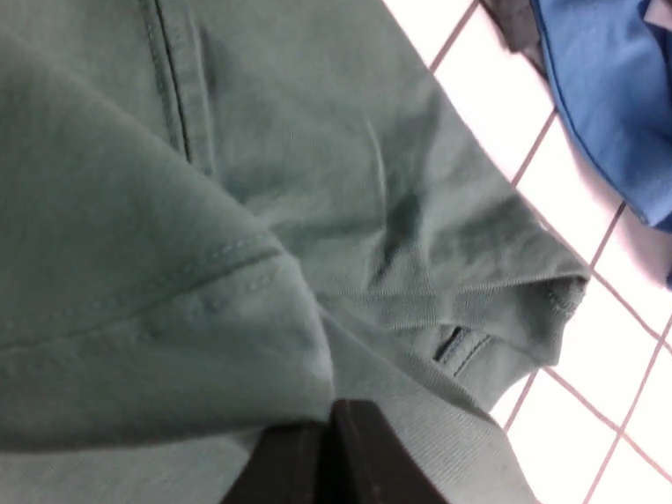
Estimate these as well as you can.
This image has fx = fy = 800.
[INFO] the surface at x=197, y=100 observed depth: 196 millimeters
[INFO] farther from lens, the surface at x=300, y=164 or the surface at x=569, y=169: The surface at x=569, y=169
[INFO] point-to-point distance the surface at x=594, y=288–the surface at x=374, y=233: 107 millimeters
